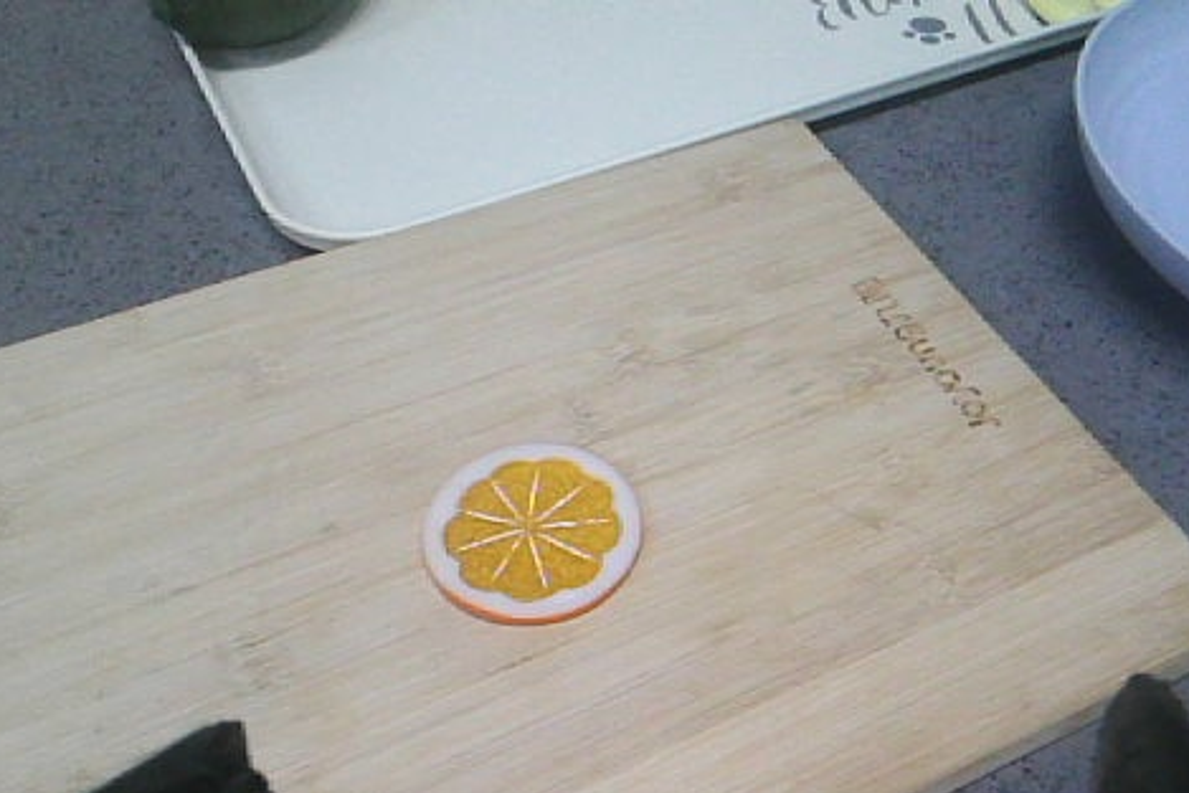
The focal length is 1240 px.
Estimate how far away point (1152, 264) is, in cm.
39.8
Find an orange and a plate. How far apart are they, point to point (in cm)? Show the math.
Orange: at (531, 533), depth ≈ 32.7 cm
Plate: at (1180, 77), depth ≈ 46.5 cm
Difference in the image plane ≈ 28.0 cm
Depth difference = 46.5 - 32.7 = 13.8 cm
Straight-line distance = sqrt(difference in the image plane^2 + depth difference^2) = sqrt(28.0^2 + 13.8^2) = 31.2 cm
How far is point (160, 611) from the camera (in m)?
0.312
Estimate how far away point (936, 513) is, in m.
0.339
